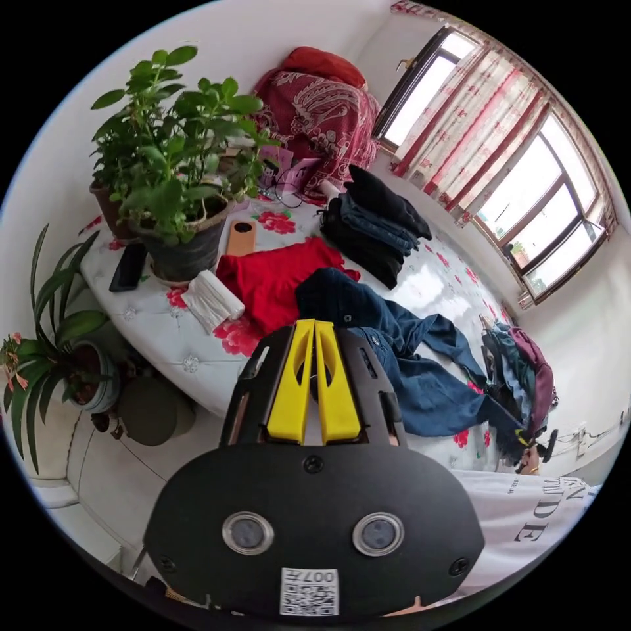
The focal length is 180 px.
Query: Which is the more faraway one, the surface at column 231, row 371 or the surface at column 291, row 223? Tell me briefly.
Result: It would be the surface at column 291, row 223.
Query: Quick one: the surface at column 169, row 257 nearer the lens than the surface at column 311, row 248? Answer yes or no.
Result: yes
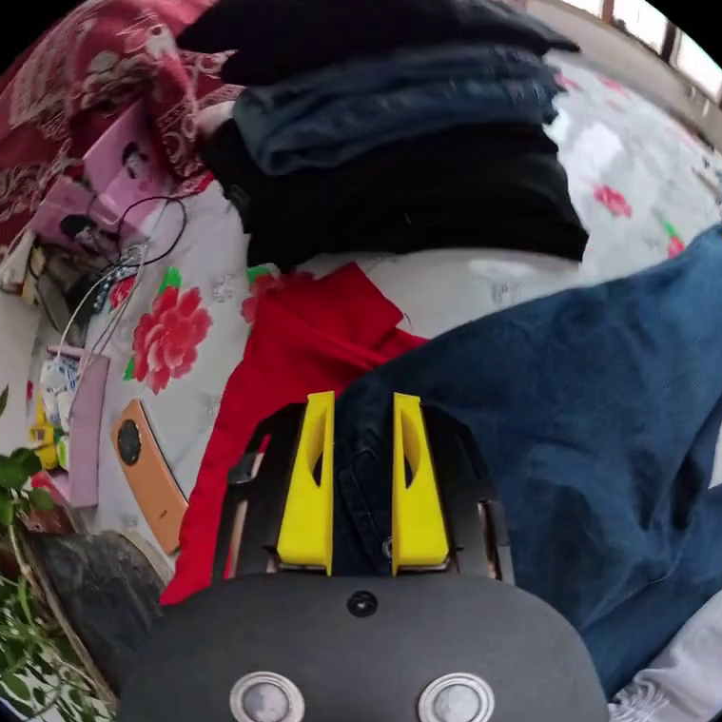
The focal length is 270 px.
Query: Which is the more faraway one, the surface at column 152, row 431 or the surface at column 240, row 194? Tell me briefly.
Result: It would be the surface at column 152, row 431.
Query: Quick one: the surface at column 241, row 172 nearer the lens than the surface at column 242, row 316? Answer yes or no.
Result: yes
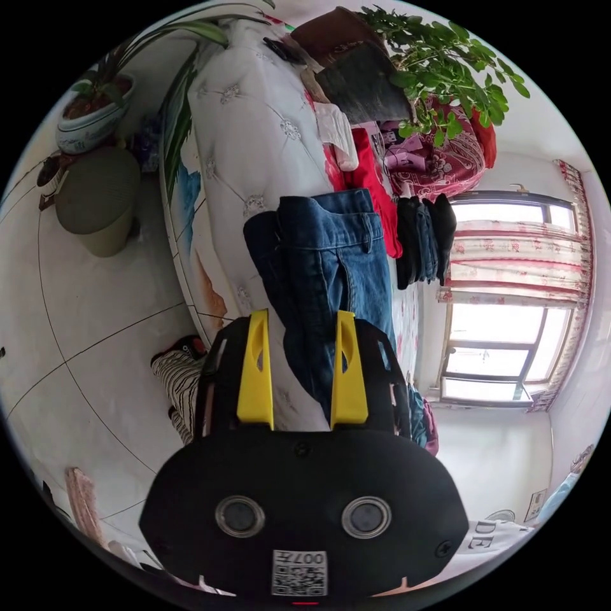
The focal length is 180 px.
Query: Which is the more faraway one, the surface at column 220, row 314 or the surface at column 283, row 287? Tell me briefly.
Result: It would be the surface at column 220, row 314.
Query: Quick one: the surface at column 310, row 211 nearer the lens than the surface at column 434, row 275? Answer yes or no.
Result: yes
